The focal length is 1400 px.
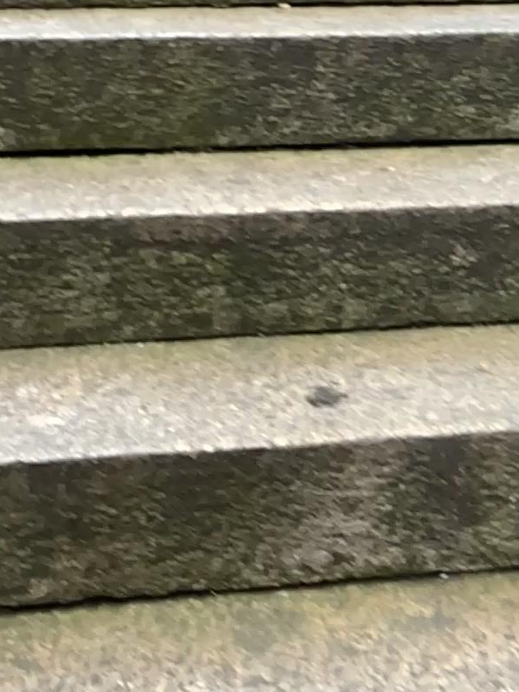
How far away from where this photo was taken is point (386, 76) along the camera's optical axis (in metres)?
1.96

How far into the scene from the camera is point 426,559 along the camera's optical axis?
4.91ft

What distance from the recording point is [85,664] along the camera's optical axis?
138cm

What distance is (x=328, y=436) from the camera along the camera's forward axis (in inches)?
58.1

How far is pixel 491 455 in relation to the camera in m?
1.48

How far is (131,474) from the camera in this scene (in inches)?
56.9

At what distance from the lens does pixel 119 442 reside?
1.47m

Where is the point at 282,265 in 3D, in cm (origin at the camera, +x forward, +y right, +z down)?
(171, 3, -10)

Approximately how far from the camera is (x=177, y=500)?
1452mm

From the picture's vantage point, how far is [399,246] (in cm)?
172
